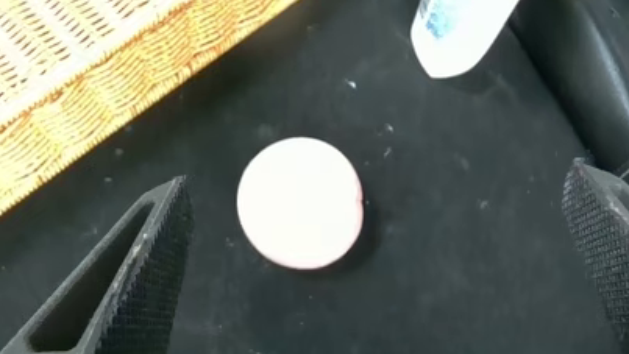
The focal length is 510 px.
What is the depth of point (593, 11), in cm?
30.3
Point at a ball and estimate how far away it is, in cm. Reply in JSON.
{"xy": [300, 201], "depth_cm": 25.6}
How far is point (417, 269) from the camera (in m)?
0.285
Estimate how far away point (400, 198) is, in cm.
29.7
